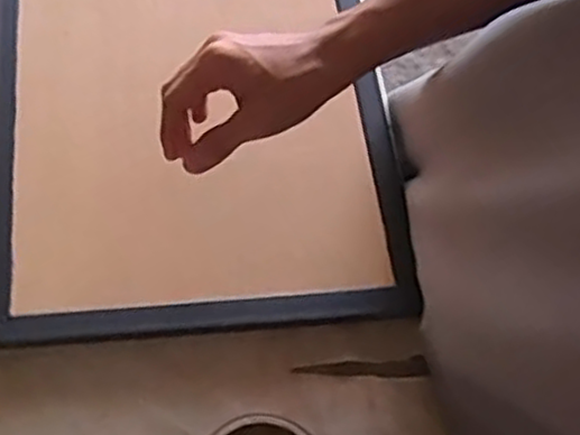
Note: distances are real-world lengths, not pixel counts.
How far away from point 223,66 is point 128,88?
0.159m

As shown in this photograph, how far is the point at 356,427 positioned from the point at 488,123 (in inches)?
10.68

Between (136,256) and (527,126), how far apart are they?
325mm

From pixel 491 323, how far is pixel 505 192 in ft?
0.198

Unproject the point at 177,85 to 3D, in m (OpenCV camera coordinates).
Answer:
(-0.073, -0.085, 0.483)

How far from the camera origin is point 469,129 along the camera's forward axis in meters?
0.393

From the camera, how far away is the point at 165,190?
22.81 inches

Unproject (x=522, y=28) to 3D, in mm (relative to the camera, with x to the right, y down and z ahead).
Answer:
(89, -75, 315)

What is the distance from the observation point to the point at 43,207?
55.6cm

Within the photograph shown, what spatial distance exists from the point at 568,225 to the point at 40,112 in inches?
16.63

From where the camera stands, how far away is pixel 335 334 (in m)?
0.571

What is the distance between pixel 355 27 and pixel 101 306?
0.260m

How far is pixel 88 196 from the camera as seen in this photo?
0.567 m

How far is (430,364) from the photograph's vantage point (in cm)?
56.5

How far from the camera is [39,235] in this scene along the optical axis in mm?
549

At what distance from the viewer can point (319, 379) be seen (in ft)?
1.845

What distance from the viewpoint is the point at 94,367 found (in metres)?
0.539

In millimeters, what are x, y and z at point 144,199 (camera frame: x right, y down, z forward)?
(-112, -15, 575)
